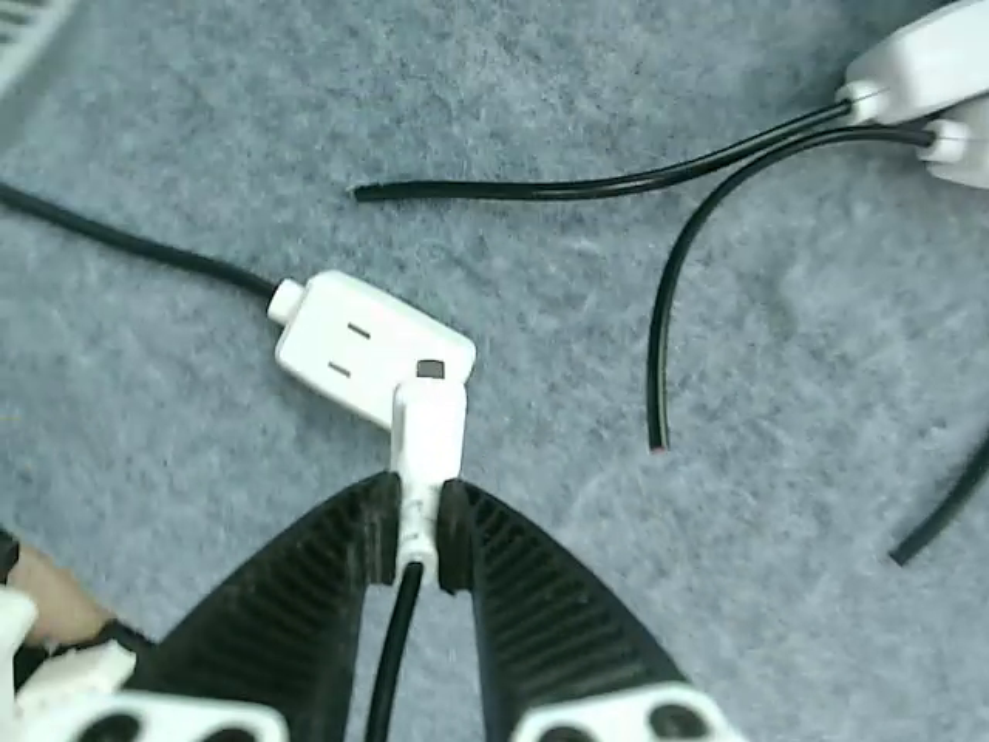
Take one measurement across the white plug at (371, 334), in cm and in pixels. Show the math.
Actual size ≈ 3.2 cm
Edge pixels: (336, 401), (392, 297)
Size in pixels = sqrt((392 - 336)^2 + (401 - 297)^2) = 118 px
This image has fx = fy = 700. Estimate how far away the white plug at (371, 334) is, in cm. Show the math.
Distance from the camera = focal length * actual size / size in pixels = 700 * 3.2 / 118 = 19.0 cm
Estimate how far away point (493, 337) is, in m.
0.217
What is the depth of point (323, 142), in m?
0.206
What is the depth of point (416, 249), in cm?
21.1
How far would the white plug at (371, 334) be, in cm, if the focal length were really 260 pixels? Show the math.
Distance from the camera = focal length * actual size / size in pixels = 260 * 3.2 / 118 = 7.1 cm
